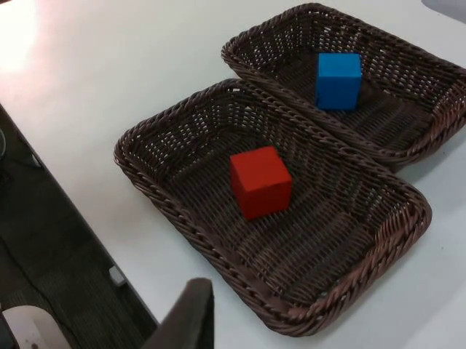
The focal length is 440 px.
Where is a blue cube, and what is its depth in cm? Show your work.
Position in the image: (338, 81)
Endpoints: (338, 52), (338, 110)
Apparent span = 110 − 52 = 58 px
Real span ≈ 7.0 cm
Depth = focal length × real span ÷ apparent span = 440 × 7.0 ÷ 58 = 53.1 cm
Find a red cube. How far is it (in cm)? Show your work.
Position in the image: (261, 182)
Endpoints: (251, 150), (271, 213)
Apparent span = √((271 − 251)² + (213 − 150)²) = 66 px
Real span ≈ 6.8 cm
Depth = focal length × real span ÷ apparent span = 440 × 6.8 ÷ 66 = 45.3 cm
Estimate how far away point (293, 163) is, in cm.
50.7
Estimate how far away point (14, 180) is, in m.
1.498
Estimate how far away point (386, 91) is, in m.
0.593
